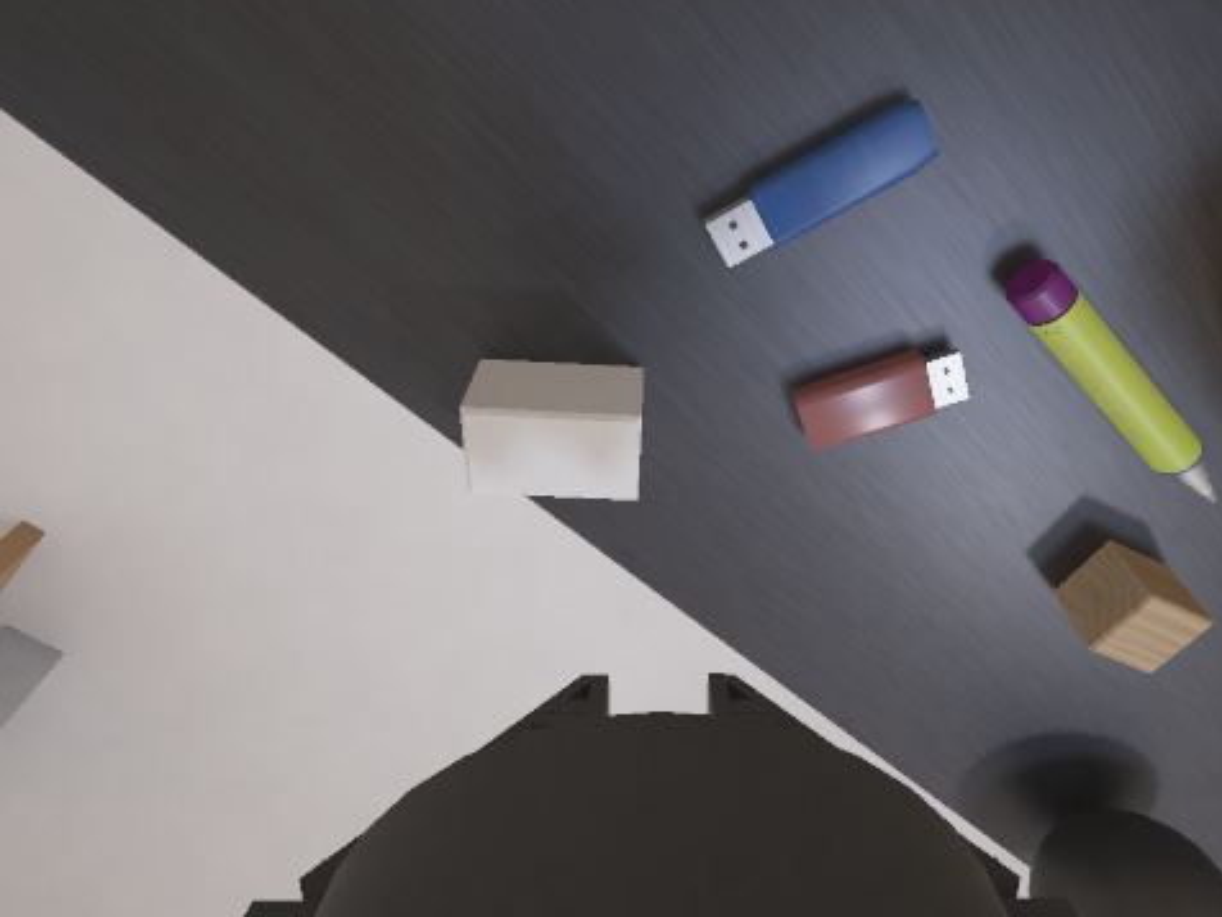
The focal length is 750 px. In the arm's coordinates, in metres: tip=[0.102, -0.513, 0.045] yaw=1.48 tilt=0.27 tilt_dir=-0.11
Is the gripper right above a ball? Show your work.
Ball: pixel (1128, 869)
Spot straight below the gripper: (658, 458)
Gap right in the image: about 0.163 m
Gap up in the image: about -0.149 m
Image right, in the arm's axes = (cos(yaw), sin(yaw)) = (cos(1.48), sin(1.48)) = (0.091, 0.996)
Image up, in the arm's axes = (-sin(yaw), cos(yaw)) = (-0.996, 0.091)
Move = gap right * image right + gap up * image up = 0.163 * (0.091, 0.996) + (-0.149) * (-0.996, 0.091) = (0.163, 0.149) m
Goal = tip + move = (0.102, -0.513) + (0.163, 0.149) = (0.265, -0.364) m
Distance to move = sqrt(0.163^2 + 0.149^2) = 0.221 m
Lined up (within 0.02 m)? 0.221 >= 0.02, so no
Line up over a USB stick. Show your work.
USB stick: pixel (825, 183)
Spot straight below the gripper: (658, 458)
Gap right in the image: about 0.036 m
Gap up in the image: about 0.079 m
Image right, in the arm's axes = (cos(yaw), sin(yaw)) = (cos(1.48), sin(1.48)) = (0.091, 0.996)
Image up, in the arm's axes = (-sin(yaw), cos(yaw)) = (-0.996, 0.091)
Move = gap right * image right + gap up * image up = 0.036 * (0.091, 0.996) + 0.079 * (-0.996, 0.091) = (-0.075, 0.043) m
Goal = tip + move = (0.102, -0.513) + (-0.075, 0.043) = (0.027, -0.470) m
Distance to move = sqrt((-0.075)^2 + 0.043^2) = 0.086 m
Already lined up (within 0.02 m)? 0.086 >= 0.02, so no
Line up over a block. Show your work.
Block: pixel (553, 430)
Spot straight below the gripper: (658, 458)
Gap right in the image: about -0.025 m
Gap up in the image: about 0.027 m
Image right, in the arm's axes = (cos(yaw), sin(yaw)) = (cos(1.48), sin(1.48)) = (0.091, 0.996)
Image up, in the arm's axes = (-sin(yaw), cos(yaw)) = (-0.996, 0.091)
Move = gap right * image right + gap up * image up = -0.025 * (0.091, 0.996) + 0.027 * (-0.996, 0.091) = (-0.029, -0.022) m
Goal = tip + move = (0.102, -0.513) + (-0.029, -0.022) = (0.073, -0.535) m
Distance to move = sqrt((-0.029)^2 + (-0.022)^2) = 0.036 m
Already lined up (within 0.02 m)? 0.036 >= 0.02, so no
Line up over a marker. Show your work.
Marker: pixel (1107, 373)
Spot straight below the gripper: (658, 458)
Gap right in the image: about 0.109 m
Gap up in the image: about 0.034 m
Image right, in the arm's axes = (cos(yaw), sin(yaw)) = (cos(1.48), sin(1.48)) = (0.091, 0.996)
Image up, in the arm's axes = (-sin(yaw), cos(yaw)) = (-0.996, 0.091)
Move = gap right * image right + gap up * image up = 0.109 * (0.091, 0.996) + 0.034 * (-0.996, 0.091) = (-0.024, 0.112) m
Goal = tip + move = (0.102, -0.513) + (-0.024, 0.112) = (0.078, -0.401) m
Distance to move = sqrt((-0.024)^2 + 0.112^2) = 0.115 m
Already lined up (within 0.02 m)? 0.115 >= 0.02, so no
